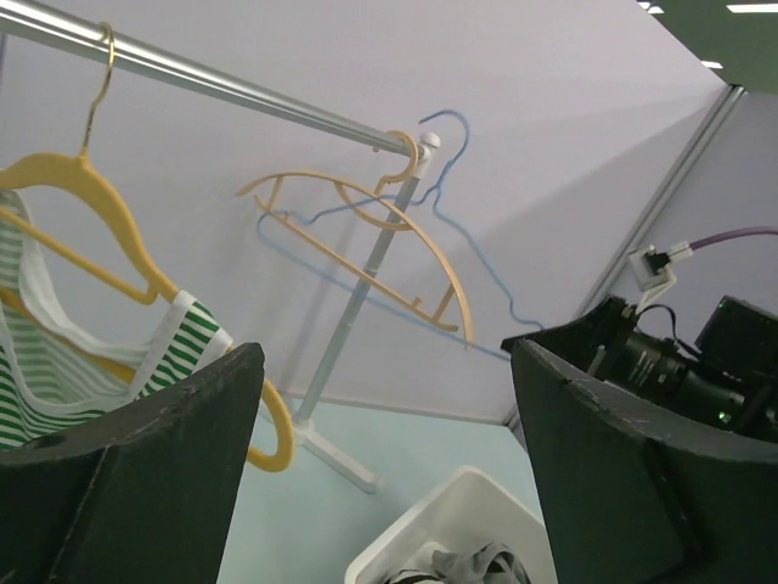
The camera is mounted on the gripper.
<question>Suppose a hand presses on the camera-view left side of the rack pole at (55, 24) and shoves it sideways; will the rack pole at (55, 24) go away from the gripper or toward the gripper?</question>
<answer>toward the gripper</answer>
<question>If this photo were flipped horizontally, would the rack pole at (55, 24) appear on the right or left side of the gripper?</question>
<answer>right</answer>
